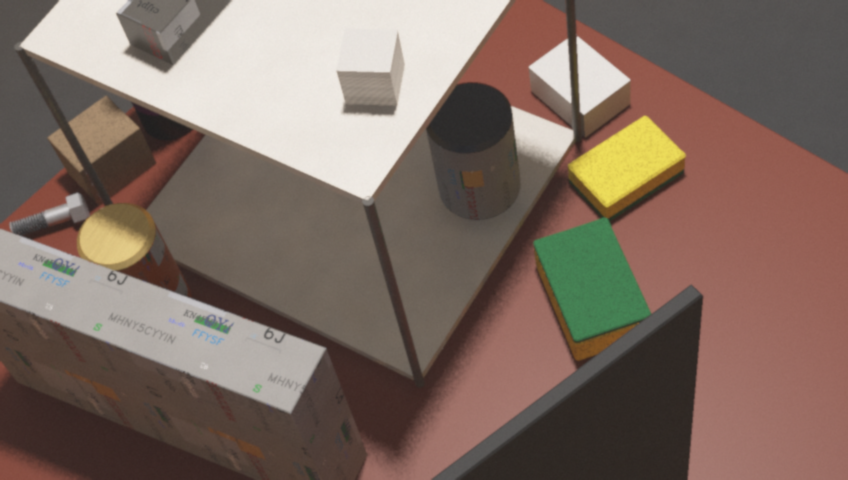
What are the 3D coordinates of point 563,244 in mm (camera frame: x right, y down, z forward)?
(118, 4, 1197)

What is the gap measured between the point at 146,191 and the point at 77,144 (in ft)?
0.54

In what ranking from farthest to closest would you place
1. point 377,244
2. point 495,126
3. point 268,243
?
point 268,243 > point 495,126 > point 377,244

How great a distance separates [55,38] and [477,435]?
456mm

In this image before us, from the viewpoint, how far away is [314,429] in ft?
3.37

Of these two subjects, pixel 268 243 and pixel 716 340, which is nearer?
pixel 716 340

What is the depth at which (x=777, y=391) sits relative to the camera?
1.14 m

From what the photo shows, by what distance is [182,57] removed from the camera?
1.04 meters

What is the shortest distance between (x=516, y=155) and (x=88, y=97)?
1.39 metres

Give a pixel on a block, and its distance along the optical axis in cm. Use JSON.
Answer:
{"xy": [371, 66], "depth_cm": 96.6}

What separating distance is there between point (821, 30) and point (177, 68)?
1538 millimetres

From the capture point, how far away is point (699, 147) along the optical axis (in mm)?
1277

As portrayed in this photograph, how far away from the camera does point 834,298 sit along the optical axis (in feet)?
3.87

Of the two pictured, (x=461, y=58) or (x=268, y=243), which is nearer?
(x=461, y=58)

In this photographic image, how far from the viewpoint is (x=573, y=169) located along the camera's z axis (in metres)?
1.25

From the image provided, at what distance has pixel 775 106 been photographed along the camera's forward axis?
224.4cm

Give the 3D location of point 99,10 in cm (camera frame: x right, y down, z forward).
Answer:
(-24.7, -17.5, 107.8)

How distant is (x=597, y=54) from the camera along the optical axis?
4.277 ft
